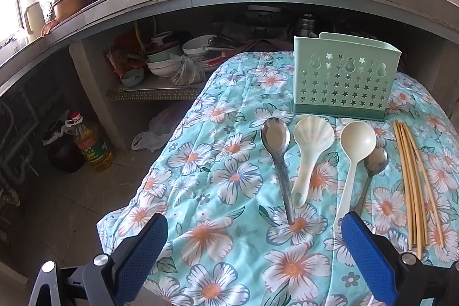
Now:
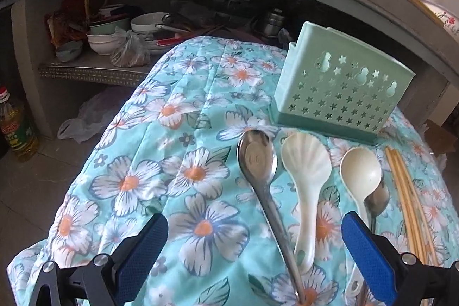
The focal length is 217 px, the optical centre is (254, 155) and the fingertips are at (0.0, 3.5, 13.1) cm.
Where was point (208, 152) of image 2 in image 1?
[242, 135]
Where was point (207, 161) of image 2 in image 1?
[241, 140]
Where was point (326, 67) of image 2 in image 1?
[318, 65]
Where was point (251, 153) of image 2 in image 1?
[270, 133]
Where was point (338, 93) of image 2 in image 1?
[335, 82]
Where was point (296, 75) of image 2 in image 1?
[298, 75]
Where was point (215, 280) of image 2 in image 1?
[238, 207]
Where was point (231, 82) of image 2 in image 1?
[262, 87]
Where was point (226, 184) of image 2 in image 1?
[252, 153]
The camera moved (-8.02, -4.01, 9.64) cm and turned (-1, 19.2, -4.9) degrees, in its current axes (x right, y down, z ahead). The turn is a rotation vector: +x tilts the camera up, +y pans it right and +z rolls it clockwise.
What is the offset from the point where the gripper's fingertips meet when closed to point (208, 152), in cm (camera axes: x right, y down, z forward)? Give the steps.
Same point in image 1: (242, 135)
Lens distortion: small
Without the rotation = (242, 135) rotated by (1, -19.2, 4.9) degrees = (167, 125)
Shift in x = 167 - 208 = -41 px
Pixels from centre = 167 - 254 = -87 px
Depth = (focal length × move right - pixels from centre × move ahead) / shift = (217 × (-8.02) - (-87) × 9.64) / (-41) = (-1740.34 - (-838.68)) / (-41) = -901.66 / (-41) = 22.0 cm
Right of the camera = (x - centre x) × depth / focal length = (208 - 254) × 22.0 / 217 = -4.7 cm
Down from the camera = (y - centre y) × depth / focal length = (152 - 155) × 22.0 / 217 = -0.3 cm
Offset = (right, down, depth) - fingertips = (-4.7, -0.3, 22.0) - (0.0, 3.5, 13.1) = (-4.7, -3.8, 8.9) cm
Between the fingers? no
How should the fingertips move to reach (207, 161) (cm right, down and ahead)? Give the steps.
Same point in image 1: (241, 140)
Lens distortion: small
Without the rotation = (241, 140) rotated by (1, -19.2, 4.9) degrees = (165, 130)
Shift in x = 165 - 207 = -42 px
Pixels from centre = 165 - 254 = -89 px
Depth = (focal length × move right - pixels from centre × move ahead) / shift = (217 × (-8.02) - (-89) × 9.64) / (-42) = (-1740.34 - (-857.96)) / (-42) = -882.38 / (-42) = 21.0 cm
Right of the camera ≈ -4.7 cm
Down from the camera ≈ 0.6 cm
Offset = (right, down, depth) - fingertips = (-4.7, 0.6, 21.0) - (0.0, 3.5, 13.1) = (-4.7, -2.9, 7.9) cm
Between the fingers? no
